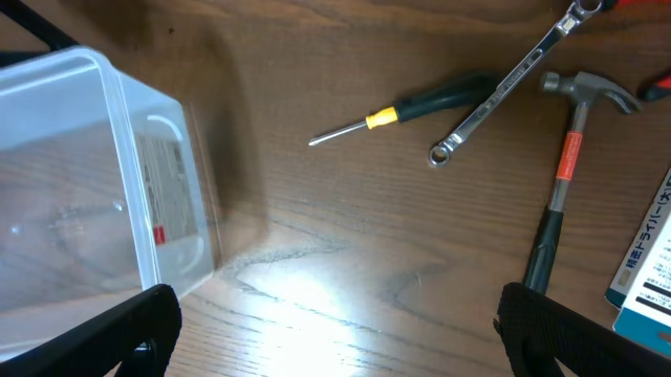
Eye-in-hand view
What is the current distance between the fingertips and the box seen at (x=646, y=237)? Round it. 0.26 meters
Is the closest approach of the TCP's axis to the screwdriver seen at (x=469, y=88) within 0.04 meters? no
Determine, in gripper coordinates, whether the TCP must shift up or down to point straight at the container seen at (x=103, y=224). down
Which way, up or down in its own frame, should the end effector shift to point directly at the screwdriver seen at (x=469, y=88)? up
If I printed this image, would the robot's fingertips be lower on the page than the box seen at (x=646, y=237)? yes
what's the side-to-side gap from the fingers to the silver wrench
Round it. 0.18 meters right
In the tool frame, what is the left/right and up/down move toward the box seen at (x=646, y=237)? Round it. 0.22 meters right and 0.06 meters down
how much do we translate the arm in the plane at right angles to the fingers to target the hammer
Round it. 0.18 meters right and 0.04 meters up
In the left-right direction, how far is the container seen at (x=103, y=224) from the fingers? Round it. 0.22 meters left
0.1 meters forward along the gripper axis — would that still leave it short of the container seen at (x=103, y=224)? yes
